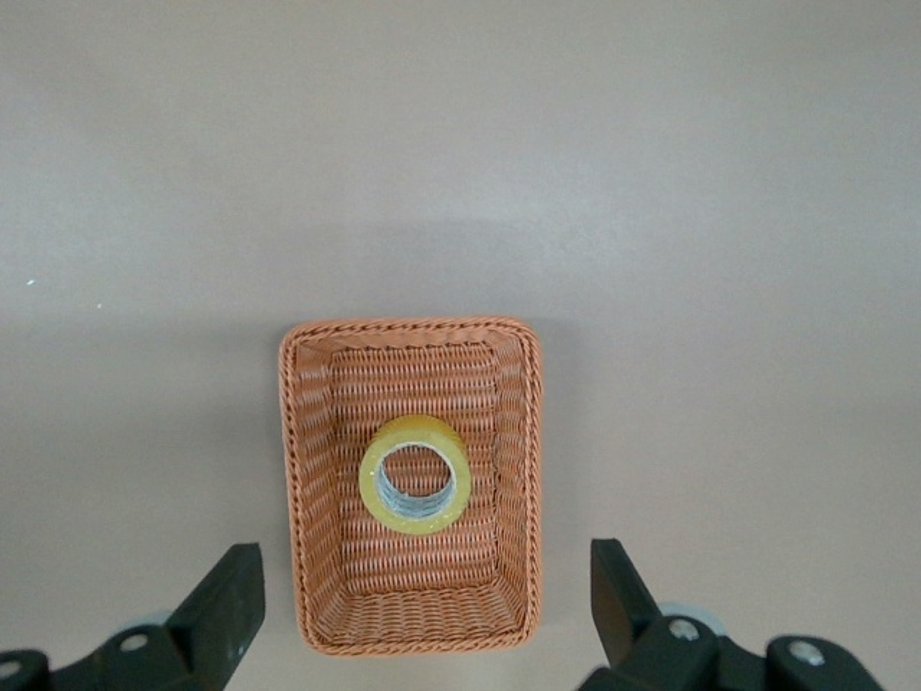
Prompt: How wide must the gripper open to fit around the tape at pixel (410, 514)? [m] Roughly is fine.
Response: 0.11

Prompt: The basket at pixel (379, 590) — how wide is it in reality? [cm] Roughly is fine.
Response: 24

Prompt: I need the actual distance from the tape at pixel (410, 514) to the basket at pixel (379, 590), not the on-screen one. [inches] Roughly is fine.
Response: 5

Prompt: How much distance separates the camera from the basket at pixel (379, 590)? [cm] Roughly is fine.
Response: 61

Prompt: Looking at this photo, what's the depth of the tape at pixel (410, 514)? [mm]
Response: 558

